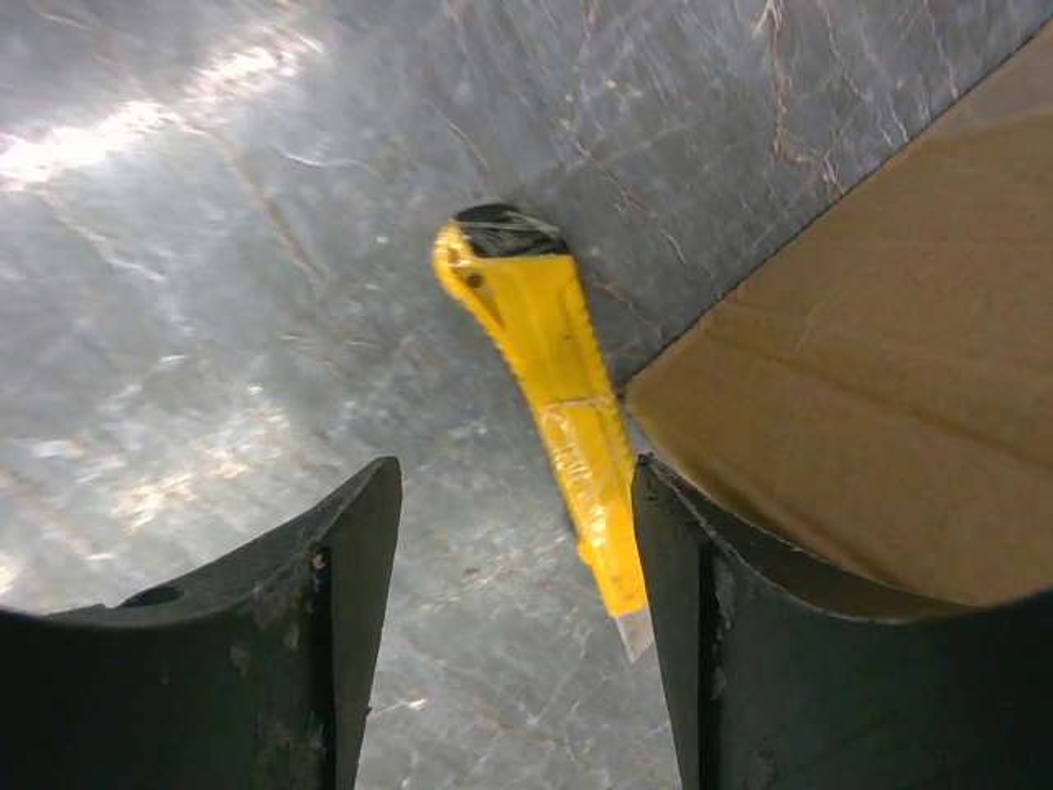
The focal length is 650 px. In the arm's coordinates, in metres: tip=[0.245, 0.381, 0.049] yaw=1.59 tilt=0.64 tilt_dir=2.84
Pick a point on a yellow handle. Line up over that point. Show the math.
Yellow handle: at (524, 297)
Spot straight below the gripper: (486, 429)
Offset right in the picture ≈ 0.008 m
Offset up in the picture ≈ 0.039 m
Picture right, in the arm's axes = (cos(yaw), sin(yaw)) = (cos(1.59), sin(1.59)) = (-0.019, 1.000)
Picture up, in the arm's axes = (-sin(yaw), cos(yaw)) = (-1.000, -0.019)
Move = offset right × picture right + offset up × picture up = 0.008 × (-0.019, 1.000) + 0.039 × (-1.000, -0.019) = (-0.039, 0.007) m
New position = tip + move = (0.245, 0.381) + (-0.039, 0.007) = (0.206, 0.388) m
Length of the move = √((-0.039)² + 0.007²) = 0.040 m
Already lined up (within 0.02 m)? 0.040 ≥ 0.02, so no
